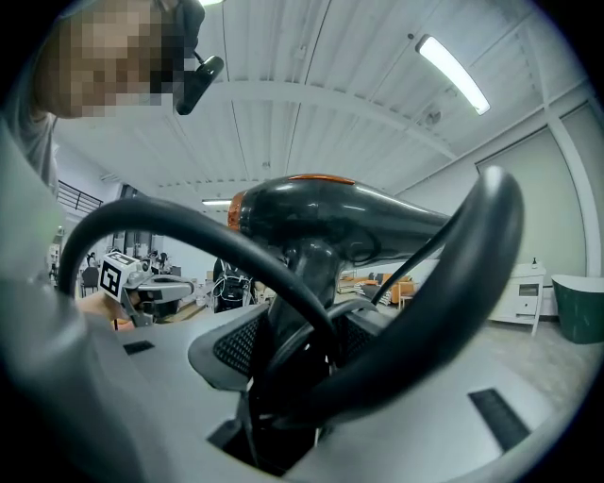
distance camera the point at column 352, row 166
7.9 feet.
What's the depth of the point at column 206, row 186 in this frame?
8.6 feet.
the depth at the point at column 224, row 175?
7.9 feet.
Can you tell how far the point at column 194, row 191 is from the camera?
8.9 feet.
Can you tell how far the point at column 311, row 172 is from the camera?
8.4 feet.
